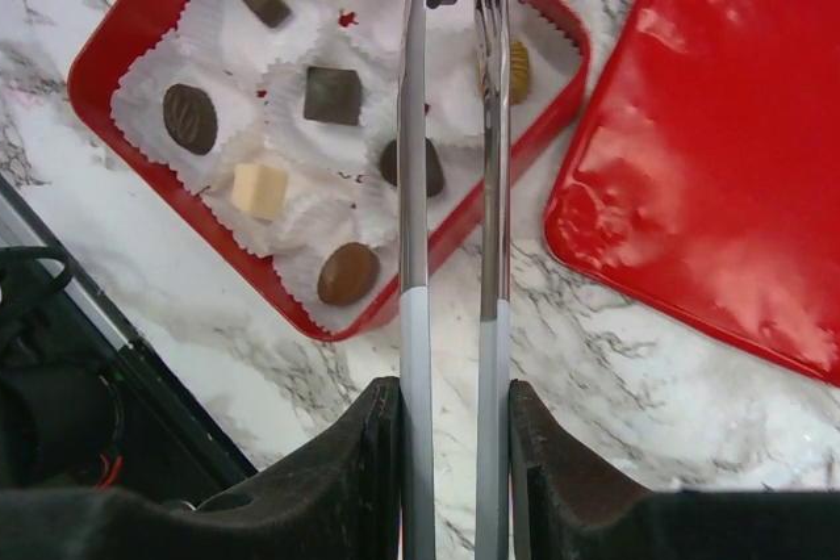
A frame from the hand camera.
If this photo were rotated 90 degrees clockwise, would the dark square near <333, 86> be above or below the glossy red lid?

Above.

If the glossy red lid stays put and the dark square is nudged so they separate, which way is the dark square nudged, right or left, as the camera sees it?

Left.

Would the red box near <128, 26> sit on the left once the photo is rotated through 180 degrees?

No.

